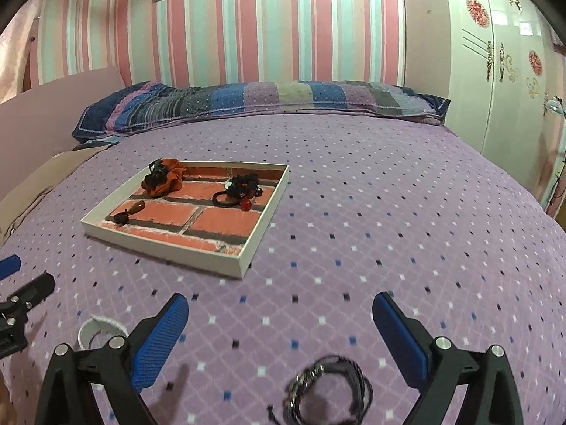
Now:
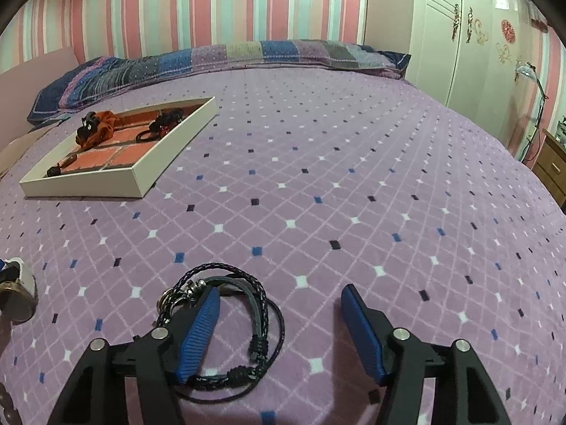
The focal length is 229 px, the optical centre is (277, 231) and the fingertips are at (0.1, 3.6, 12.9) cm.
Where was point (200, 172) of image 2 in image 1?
[292, 259]
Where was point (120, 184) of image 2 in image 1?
[221, 266]
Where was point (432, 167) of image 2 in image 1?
[473, 249]
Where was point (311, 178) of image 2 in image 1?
[384, 271]
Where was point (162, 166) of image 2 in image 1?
[256, 247]
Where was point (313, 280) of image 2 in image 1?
[389, 361]
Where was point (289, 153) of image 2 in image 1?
[364, 241]
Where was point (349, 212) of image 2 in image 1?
[412, 304]
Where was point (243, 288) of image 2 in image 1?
[350, 371]
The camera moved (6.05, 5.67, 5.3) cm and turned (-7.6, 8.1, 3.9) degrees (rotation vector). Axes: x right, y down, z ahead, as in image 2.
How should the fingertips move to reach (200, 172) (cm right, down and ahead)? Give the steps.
Match in image 1: (292, 259)
Lens distortion: too large to triangulate
Depth ≈ 22.0 cm
Right of the camera ≈ -7.9 cm
Down from the camera ≈ -6.0 cm
From the fingertips = (right, down, depth) − fingertips = (-7.9, -6.0, 22.0) − (0.1, 3.6, 12.9) = (-8.0, -9.6, 9.1) cm
If I closed now, would that point be between the fingertips? no
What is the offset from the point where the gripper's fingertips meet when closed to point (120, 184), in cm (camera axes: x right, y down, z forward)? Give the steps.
Match in image 1: (221, 266)
Lens distortion: too large to triangulate
Depth ≈ 18.0 cm
Right of the camera ≈ -15.3 cm
Down from the camera ≈ -4.6 cm
From the fingertips = (right, down, depth) − fingertips = (-15.3, -4.6, 18.0) − (0.1, 3.6, 12.9) = (-15.4, -8.2, 5.1) cm
If I closed now, would that point be between the fingertips? no
